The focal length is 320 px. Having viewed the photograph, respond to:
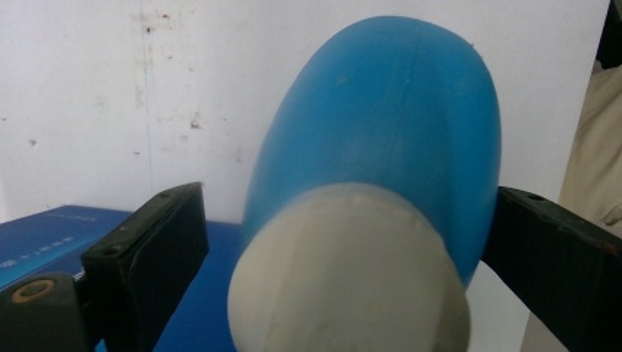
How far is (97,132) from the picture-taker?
0.249 m

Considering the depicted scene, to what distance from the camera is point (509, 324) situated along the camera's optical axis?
235 millimetres

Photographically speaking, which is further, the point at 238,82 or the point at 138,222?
the point at 238,82

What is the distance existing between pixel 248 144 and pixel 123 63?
0.111 meters

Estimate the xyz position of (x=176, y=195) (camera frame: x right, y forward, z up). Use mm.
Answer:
(-37, 89, -6)

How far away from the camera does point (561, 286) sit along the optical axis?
0.238 feet

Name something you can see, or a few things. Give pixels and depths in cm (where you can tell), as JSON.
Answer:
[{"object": "blue box", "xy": [50, 235], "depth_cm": 21.5}, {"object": "bottle", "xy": [396, 138]}]

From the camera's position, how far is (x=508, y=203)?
3.49 inches

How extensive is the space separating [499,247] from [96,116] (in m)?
0.279

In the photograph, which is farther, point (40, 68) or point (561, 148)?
point (40, 68)

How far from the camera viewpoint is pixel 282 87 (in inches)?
8.90

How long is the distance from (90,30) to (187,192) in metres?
0.222

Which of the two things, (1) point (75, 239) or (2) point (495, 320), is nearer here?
(1) point (75, 239)

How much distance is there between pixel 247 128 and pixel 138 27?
10.7cm

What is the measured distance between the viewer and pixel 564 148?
207mm

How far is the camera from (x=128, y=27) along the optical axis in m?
0.229

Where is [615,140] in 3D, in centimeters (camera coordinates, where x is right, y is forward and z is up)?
(31.5, 32.5, 3.7)

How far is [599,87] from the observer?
1.183ft
